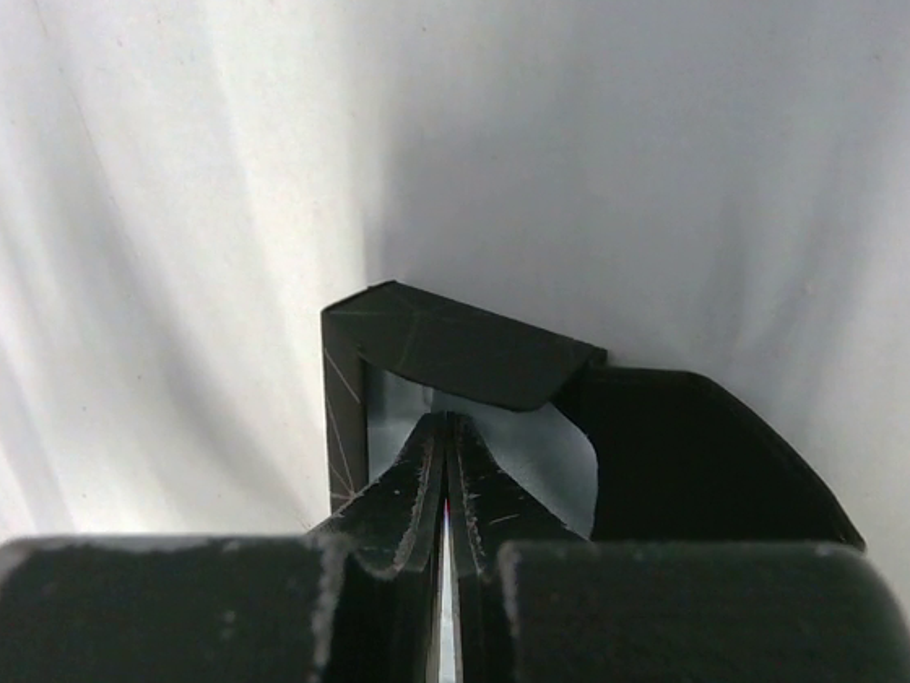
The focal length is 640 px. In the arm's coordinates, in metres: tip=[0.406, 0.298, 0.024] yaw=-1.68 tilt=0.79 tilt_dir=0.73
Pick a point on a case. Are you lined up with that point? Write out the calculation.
Case: at (460, 350)
Where the gripper would land if lowered vertically: (457, 418)
Error right in the picture ≈ 0.015 m
Error up in the picture ≈ 0.027 m
Picture right, in the arm's axes = (cos(yaw), sin(yaw)) = (cos(-1.68), sin(-1.68)) = (-0.109, -0.994)
Picture up, in the arm's axes = (-sin(yaw), cos(yaw)) = (0.994, -0.109)
Move = error right × picture right + error up × picture up = 0.015 × (-0.109, -0.994) + 0.027 × (0.994, -0.109) = (0.025, -0.018) m
Goal = tip + move = (0.406, 0.298) + (0.025, -0.018) = (0.431, 0.280) m
Distance to move = √(0.025² + (-0.018)²) = 0.031 m
Lined up (within 0.02 m)? 0.031 ≥ 0.02, so no
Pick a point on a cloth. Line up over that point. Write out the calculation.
Cloth: at (561, 456)
Where the gripper would land if lowered vertically: (457, 418)
Error right in the picture ≈ 0.029 m
Error up in the picture ≈ 0.000 m
Picture right, in the arm's axes = (cos(yaw), sin(yaw)) = (cos(-1.68), sin(-1.68)) = (-0.109, -0.994)
Picture up, in the arm's axes = (-sin(yaw), cos(yaw)) = (0.994, -0.109)
Move = error right × picture right + error up × picture up = 0.029 × (-0.109, -0.994) + 0.000 × (0.994, -0.109) = (-0.003, -0.029) m
Goal = tip + move = (0.406, 0.298) + (-0.003, -0.029) = (0.403, 0.269) m
Distance to move = √((-0.003)² + (-0.029)²) = 0.029 m
Lined up already (within 0.02 m)? 0.029 ≥ 0.02, so no
